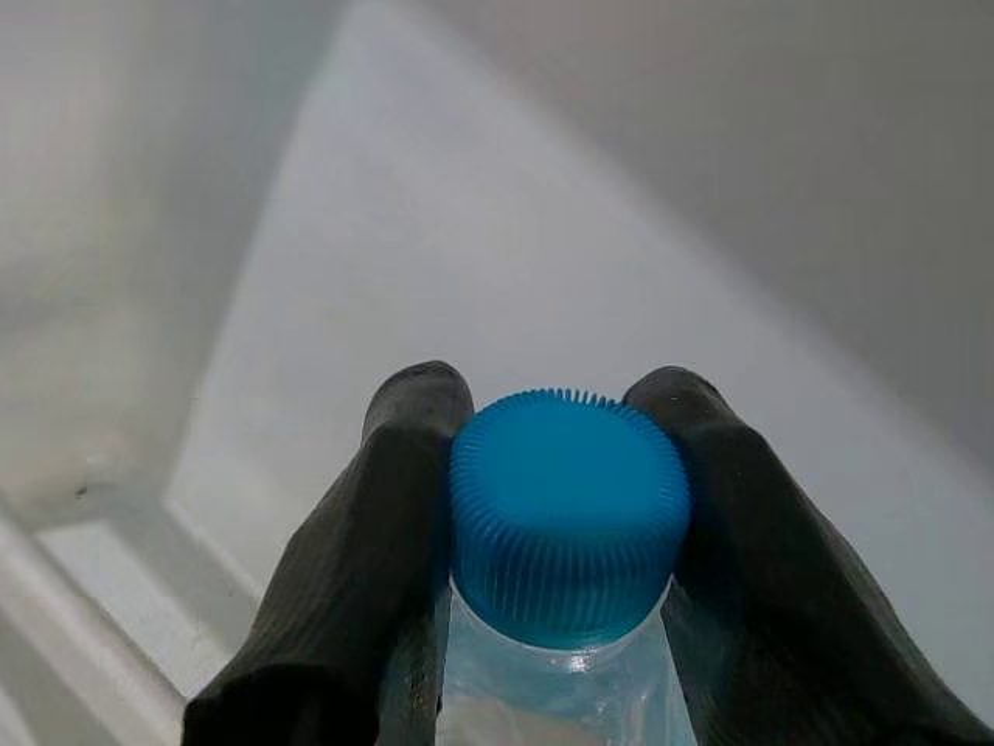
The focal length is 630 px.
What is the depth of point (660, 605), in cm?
8.2
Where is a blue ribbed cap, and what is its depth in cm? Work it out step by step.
Pixel: (570, 504)
Edge pixels: (569, 392), (569, 648)
Span in the image = 648 - 392 = 256 px
Real span: about 3.0 cm
Distance from the camera = focal length * real span / span in the image = 630 * 3.0 / 256 = 7.4 cm
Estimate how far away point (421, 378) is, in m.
0.09
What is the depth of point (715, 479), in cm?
6.8
